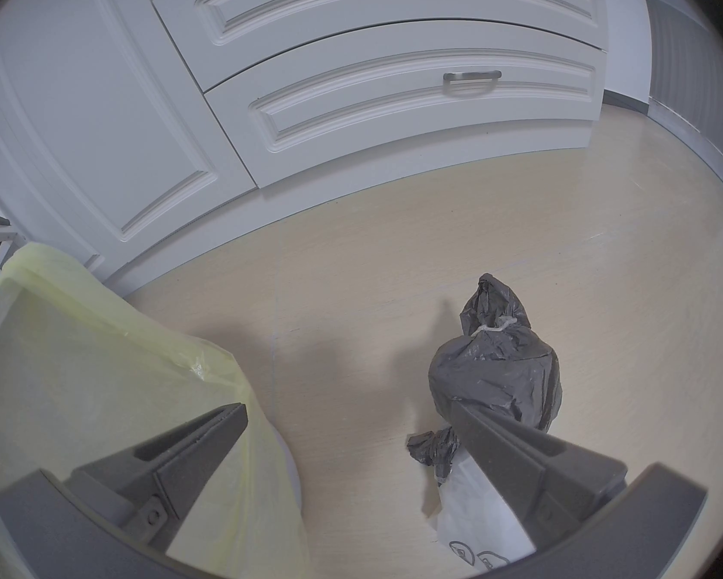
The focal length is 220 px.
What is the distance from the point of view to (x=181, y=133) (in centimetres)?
23.6

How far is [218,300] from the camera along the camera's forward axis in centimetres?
33.5

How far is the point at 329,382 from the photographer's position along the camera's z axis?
0.730 feet

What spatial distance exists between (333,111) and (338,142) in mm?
49

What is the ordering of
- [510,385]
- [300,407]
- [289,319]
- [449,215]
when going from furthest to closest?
[449,215]
[289,319]
[300,407]
[510,385]

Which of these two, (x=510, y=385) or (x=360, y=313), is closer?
(x=510, y=385)

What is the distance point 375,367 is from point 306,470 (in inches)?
4.90

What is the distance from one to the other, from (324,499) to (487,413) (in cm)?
18.5

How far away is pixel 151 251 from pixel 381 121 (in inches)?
21.79

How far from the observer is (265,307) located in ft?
0.991

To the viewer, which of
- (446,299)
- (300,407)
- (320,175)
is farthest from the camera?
(320,175)

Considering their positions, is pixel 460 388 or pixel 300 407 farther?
pixel 300 407

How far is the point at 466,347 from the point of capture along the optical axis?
109mm

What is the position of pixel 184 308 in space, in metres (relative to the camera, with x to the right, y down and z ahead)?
(-0.336, 0.035, 0.348)

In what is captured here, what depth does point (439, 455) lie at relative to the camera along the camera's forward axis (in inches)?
5.39

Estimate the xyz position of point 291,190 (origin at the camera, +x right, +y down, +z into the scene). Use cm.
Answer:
(-12.5, -18.2, 37.8)

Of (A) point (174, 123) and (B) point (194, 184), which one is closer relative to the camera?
(A) point (174, 123)

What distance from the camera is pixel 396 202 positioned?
365mm

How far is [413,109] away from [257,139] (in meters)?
0.250

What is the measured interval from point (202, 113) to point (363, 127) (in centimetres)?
24.7

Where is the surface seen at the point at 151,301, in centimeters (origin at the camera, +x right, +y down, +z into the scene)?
(-49.7, 2.7, 39.8)

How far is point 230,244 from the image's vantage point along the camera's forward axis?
0.425 metres

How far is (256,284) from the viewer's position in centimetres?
33.5
